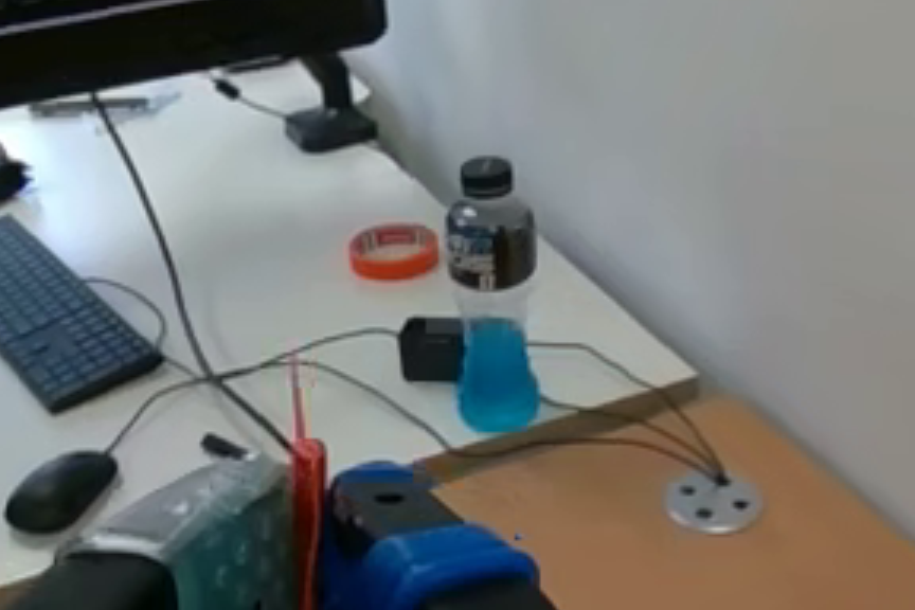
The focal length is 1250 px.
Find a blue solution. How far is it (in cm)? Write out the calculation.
Location: (500, 392)
Opposite edges: (498, 319), (498, 433)
Size in pixels = 433 - 319 = 114 px
Physical size ~ 9.6 cm
Depth = focal length * physical size / size in pixels = 1250 * 9.6 / 114 = 105.3 cm
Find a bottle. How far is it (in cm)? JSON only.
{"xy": [494, 233], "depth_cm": 91.9}
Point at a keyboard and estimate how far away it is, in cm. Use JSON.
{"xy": [36, 312], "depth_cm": 122.9}
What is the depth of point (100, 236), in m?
1.38
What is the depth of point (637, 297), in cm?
118.7
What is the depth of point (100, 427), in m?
1.08
